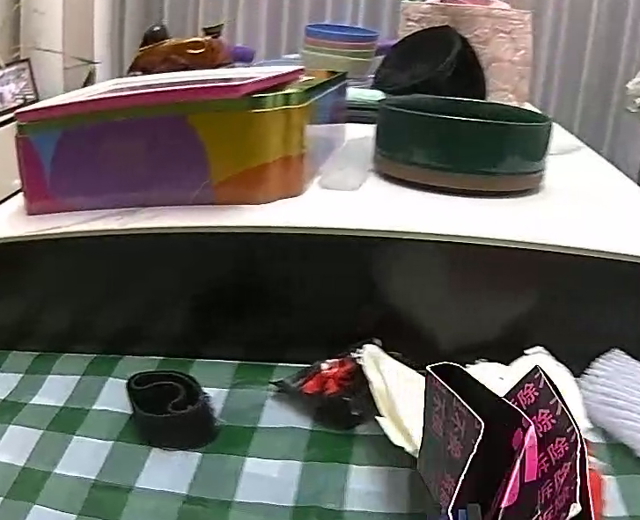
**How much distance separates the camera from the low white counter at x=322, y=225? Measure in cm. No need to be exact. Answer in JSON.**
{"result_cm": 33}

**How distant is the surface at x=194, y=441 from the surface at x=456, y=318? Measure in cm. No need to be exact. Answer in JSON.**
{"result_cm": 18}

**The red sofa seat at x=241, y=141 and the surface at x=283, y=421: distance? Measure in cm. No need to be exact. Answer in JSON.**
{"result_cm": null}

